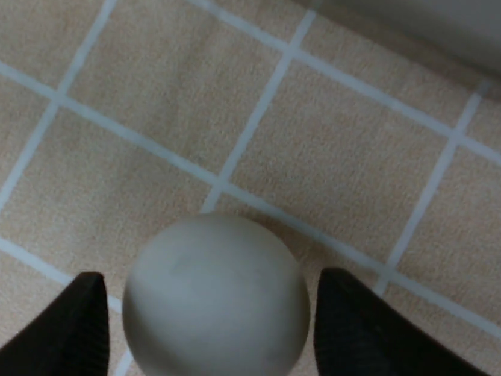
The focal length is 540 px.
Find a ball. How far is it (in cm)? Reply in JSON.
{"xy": [218, 299], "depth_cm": 10.1}
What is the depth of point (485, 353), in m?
0.139
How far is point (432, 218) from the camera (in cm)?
14.1
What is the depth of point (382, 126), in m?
0.142
